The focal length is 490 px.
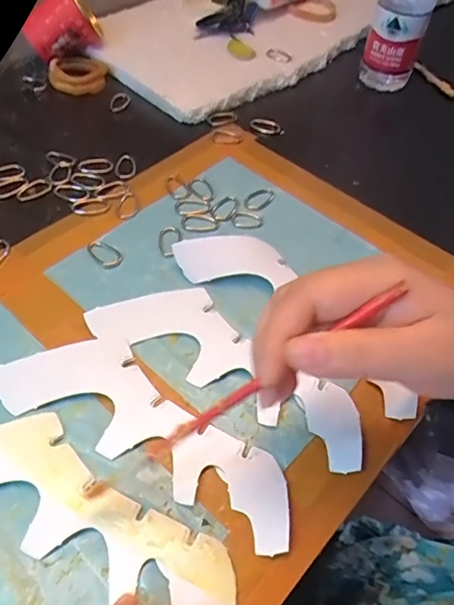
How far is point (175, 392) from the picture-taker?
1.113ft

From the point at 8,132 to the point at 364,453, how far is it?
471 mm

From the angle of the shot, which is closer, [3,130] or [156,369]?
[156,369]

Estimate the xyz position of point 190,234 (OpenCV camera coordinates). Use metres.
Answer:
(-0.033, -0.062, 0.438)

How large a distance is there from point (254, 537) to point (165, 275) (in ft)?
0.689

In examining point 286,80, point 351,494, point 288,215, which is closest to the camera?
point 351,494

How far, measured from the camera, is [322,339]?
0.697ft

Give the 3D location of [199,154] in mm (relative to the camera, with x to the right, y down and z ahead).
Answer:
(-28, -153, 503)

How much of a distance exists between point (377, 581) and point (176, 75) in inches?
23.52

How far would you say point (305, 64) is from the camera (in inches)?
24.65

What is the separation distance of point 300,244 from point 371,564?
0.319m

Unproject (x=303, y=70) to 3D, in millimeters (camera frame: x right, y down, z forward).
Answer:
(98, -298, 627)

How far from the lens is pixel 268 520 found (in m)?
0.287

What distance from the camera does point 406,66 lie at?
629 millimetres

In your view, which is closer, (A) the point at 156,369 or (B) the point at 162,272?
(A) the point at 156,369

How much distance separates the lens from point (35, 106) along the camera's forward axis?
0.555m

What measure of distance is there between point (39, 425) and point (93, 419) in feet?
0.109

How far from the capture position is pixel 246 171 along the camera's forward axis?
49.6 cm

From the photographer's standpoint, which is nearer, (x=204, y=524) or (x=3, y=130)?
(x=204, y=524)

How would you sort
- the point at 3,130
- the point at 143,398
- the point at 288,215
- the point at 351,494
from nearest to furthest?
the point at 351,494 < the point at 143,398 < the point at 288,215 < the point at 3,130

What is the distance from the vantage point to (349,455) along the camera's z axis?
12.29 inches

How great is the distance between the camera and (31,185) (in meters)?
0.465
